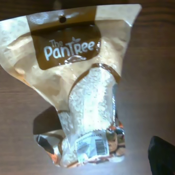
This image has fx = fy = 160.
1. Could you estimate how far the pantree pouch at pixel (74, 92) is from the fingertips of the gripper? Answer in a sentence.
From the end effector fingertips to the pantree pouch at pixel (74, 92) it is 85 mm.
